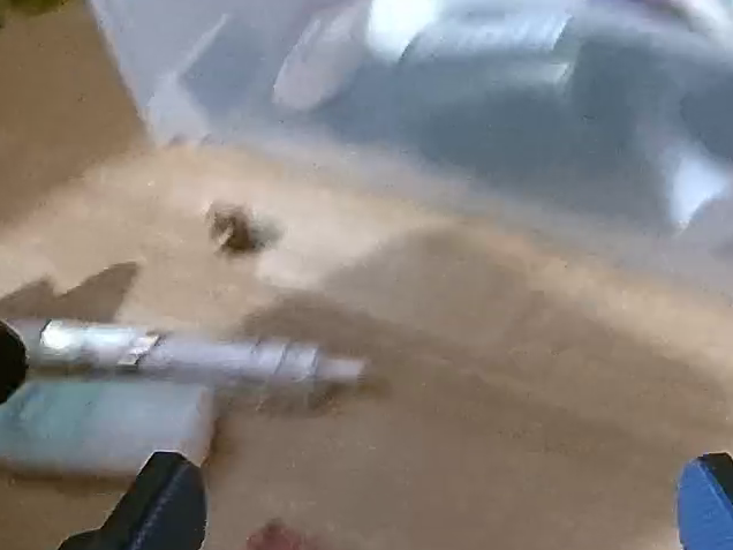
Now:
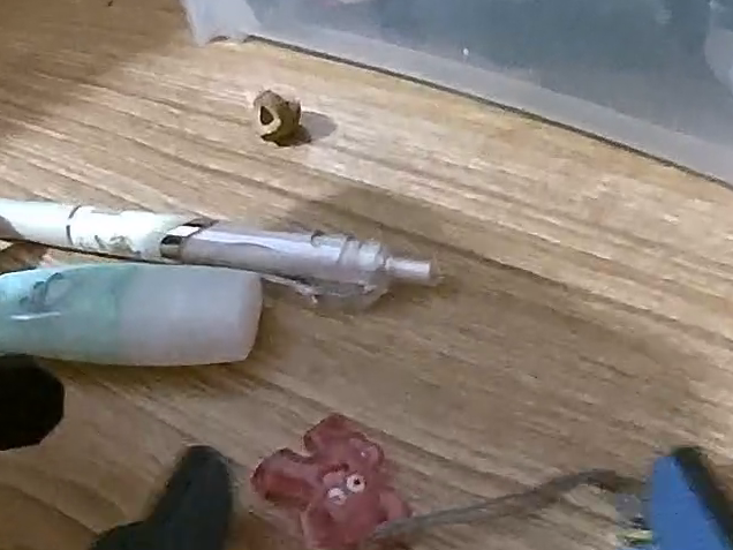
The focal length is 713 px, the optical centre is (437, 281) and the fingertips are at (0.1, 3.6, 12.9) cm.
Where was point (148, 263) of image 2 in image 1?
[111, 379]
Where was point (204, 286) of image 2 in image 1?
[162, 401]
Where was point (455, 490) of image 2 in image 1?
out of view
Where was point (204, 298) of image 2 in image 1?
[162, 412]
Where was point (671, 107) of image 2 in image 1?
[601, 201]
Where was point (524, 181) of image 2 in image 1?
[459, 282]
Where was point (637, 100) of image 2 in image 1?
[570, 196]
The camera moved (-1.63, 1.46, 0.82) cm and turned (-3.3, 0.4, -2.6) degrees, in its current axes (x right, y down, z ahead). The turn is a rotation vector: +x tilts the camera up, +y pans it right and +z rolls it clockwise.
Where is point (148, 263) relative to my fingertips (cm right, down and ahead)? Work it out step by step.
In image 1: (111, 379)
Lens distortion: too large to triangulate
Depth ~ 16.2 cm
Right of the camera ~ -7.0 cm
Down from the camera ~ -0.4 cm
From the fingertips = (right, down, depth) - fingertips = (-7.0, -0.4, 16.2) - (0.1, 3.6, 12.9) = (-7.1, -4.0, 3.3) cm
Between the fingers? no
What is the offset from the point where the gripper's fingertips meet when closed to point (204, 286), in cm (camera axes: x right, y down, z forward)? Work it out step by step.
In image 1: (162, 401)
Lens distortion: too large to triangulate
Depth ~ 14.3 cm
Right of the camera = (x - centre x) * depth / focal length = (204 - 437) * 14.3 / 713 = -4.7 cm
Down from the camera = (y - centre y) * depth / focal length = (286 - 281) * 14.3 / 713 = 0.1 cm
From the fingertips = (right, down, depth) - fingertips = (-4.7, 0.1, 14.3) - (0.1, 3.6, 12.9) = (-4.8, -3.5, 1.4) cm
Between the fingers? no
